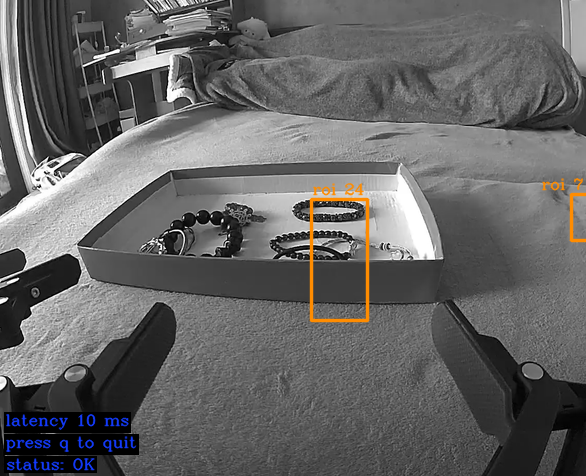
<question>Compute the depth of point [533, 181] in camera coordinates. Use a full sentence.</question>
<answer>In camera coordinates, point [533, 181] has a depth of 37.7 centimetres.</answer>
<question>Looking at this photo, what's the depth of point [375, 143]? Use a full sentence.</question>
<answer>Measured from the camera, point [375, 143] is 54.8 centimetres away.</answer>
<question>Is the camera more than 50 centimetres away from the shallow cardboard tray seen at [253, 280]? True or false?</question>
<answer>false</answer>
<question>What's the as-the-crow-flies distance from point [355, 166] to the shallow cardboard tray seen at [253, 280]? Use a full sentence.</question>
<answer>The straight-line distance between point [355, 166] and the shallow cardboard tray seen at [253, 280] is 20.3 centimetres.</answer>
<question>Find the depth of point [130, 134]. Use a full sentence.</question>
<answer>In this image, the depth of point [130, 134] is roughly 68.3 centimetres.</answer>
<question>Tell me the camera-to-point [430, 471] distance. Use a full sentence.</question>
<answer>The camera sees point [430, 471] at a depth of 10.5 centimetres.</answer>
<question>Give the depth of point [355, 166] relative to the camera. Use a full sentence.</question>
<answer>Looking through the camera, point [355, 166] is about 35.1 centimetres away.</answer>
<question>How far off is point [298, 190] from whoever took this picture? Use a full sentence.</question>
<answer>Seen from the camera, point [298, 190] lies at a depth of 37.1 centimetres.</answer>
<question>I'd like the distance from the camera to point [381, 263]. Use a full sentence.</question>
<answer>The z-distance from the camera to point [381, 263] is 18.8 centimetres.</answer>
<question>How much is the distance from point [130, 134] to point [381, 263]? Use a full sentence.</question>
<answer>The distance separating point [130, 134] and point [381, 263] is roughly 72.2 centimetres.</answer>
